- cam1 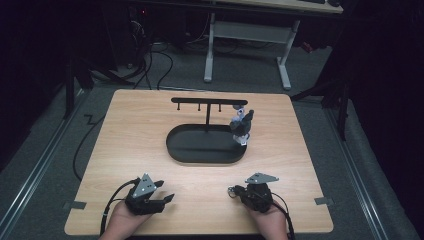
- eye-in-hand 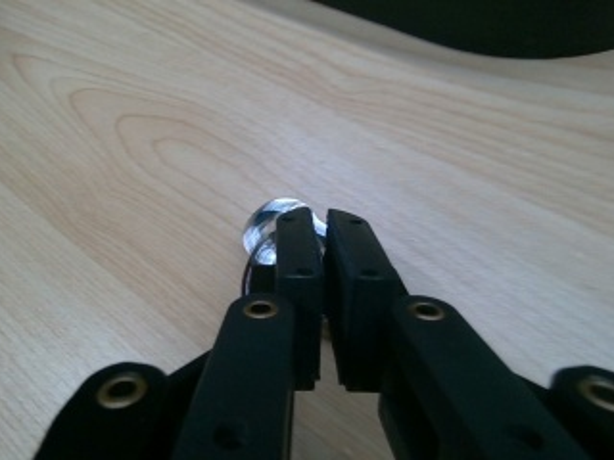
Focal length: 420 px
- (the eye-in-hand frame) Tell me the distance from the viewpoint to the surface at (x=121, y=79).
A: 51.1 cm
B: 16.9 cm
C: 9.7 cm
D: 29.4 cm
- B
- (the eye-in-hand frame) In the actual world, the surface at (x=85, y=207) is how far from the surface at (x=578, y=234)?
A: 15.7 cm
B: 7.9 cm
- A
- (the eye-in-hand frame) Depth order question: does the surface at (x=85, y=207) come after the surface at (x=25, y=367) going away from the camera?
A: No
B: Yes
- B
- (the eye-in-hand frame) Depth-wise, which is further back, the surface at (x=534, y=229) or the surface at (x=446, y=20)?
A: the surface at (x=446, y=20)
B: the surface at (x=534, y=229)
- A
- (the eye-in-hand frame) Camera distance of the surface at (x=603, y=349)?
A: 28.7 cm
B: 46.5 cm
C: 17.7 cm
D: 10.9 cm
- D
